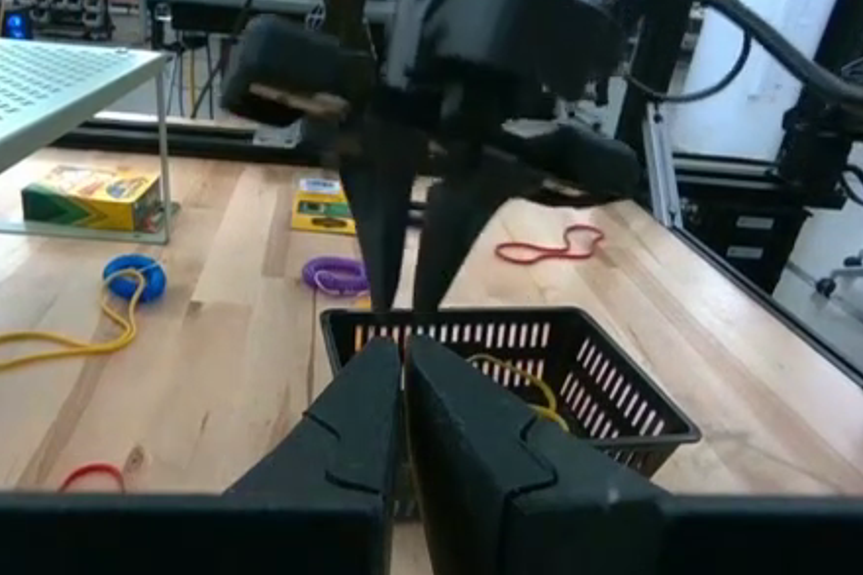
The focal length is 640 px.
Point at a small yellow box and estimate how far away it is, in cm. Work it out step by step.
Pixel: (93, 199)
Endpoints: (22, 193), (159, 202)
Apparent size = √((159 − 22)² + (202 − 193)²) = 137 px
Real size ≈ 11.4 cm
Distance = focal length × real size ÷ apparent size = 640 × 11.4 ÷ 137 = 53.3 cm
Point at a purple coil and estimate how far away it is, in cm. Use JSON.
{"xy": [332, 273], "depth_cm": 50.0}
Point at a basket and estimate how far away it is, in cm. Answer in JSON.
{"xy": [550, 340], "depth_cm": 37.2}
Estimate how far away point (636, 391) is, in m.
0.315
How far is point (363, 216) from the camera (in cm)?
28.4
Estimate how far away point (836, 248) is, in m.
3.184
